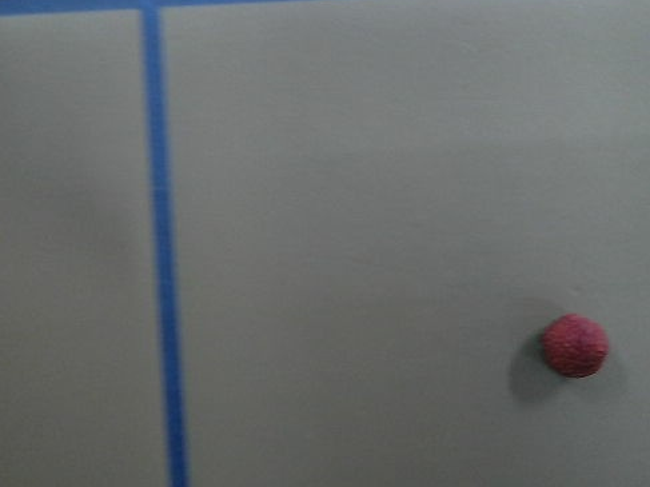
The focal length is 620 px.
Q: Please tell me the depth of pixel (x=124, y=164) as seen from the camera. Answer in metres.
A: Approx. 0.305 m
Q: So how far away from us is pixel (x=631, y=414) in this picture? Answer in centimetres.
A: Approx. 31.9 cm
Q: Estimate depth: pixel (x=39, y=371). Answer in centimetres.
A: Approx. 30.9 cm
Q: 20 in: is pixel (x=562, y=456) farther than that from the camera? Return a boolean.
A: False
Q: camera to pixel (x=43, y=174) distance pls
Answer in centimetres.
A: Approx. 30.4 cm
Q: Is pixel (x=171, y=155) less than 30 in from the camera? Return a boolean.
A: True
